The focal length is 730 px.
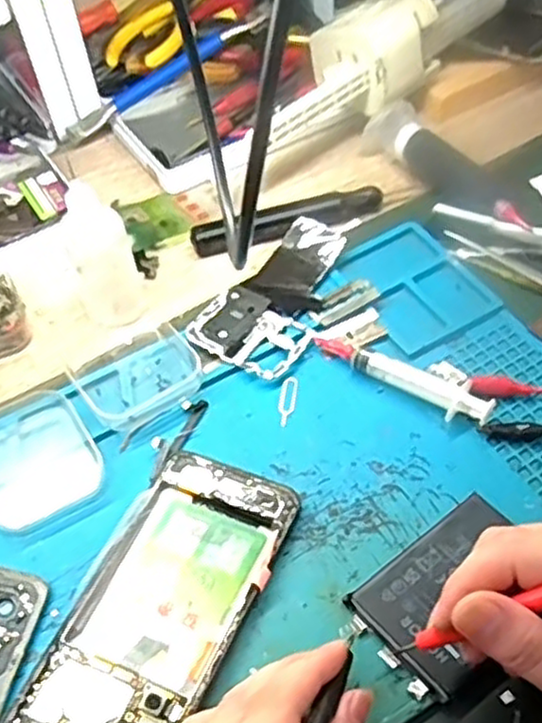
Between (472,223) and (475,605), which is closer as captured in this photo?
(475,605)

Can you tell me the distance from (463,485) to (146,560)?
0.161 m

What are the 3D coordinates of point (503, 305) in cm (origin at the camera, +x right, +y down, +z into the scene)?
(13.6, -2.9, 43.5)

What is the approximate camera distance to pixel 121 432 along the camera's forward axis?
1.277ft

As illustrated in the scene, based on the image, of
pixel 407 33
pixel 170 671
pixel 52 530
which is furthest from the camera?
pixel 407 33

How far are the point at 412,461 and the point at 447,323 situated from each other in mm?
98

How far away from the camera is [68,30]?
528 millimetres

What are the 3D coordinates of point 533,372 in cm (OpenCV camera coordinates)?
(14.5, 0.8, 40.3)

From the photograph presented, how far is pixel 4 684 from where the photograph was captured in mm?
303

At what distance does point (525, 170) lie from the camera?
510 millimetres

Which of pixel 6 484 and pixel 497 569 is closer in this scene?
pixel 497 569

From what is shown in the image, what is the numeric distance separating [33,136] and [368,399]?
30.7cm

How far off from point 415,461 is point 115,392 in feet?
0.543

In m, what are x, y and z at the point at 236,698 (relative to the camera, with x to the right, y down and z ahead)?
(-0.013, 0.129, 0.259)

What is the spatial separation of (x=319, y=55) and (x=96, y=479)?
343mm

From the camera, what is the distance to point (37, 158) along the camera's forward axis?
0.549 metres

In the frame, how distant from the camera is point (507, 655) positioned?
9.47 inches

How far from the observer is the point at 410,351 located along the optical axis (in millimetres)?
419

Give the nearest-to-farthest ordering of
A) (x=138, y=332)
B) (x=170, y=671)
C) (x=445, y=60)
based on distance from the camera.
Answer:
(x=170, y=671) → (x=138, y=332) → (x=445, y=60)

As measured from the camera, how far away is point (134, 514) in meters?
0.353

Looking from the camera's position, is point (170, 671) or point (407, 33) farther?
point (407, 33)

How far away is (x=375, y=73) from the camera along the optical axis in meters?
0.517

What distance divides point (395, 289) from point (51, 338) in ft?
0.674
